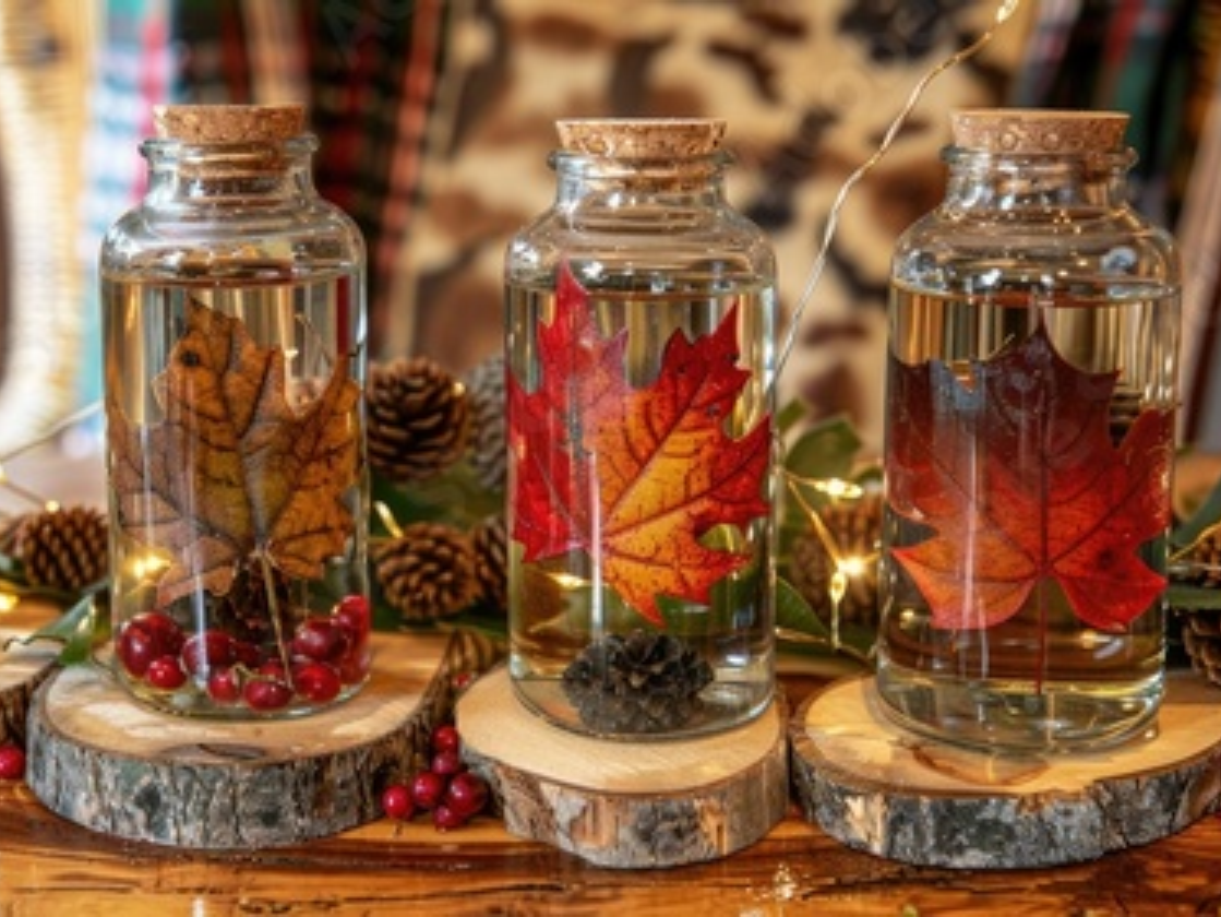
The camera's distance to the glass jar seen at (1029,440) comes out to 84.7 cm.
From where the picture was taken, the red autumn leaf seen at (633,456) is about 86.1 cm away.
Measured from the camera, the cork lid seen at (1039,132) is 84.6 cm away.
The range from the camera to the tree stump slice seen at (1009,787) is 84.1 cm.
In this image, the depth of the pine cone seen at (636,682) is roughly 86.6 cm.
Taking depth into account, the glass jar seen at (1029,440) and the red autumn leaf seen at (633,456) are 11.0 cm apart.
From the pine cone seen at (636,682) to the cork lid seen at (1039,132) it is 19.0 cm.
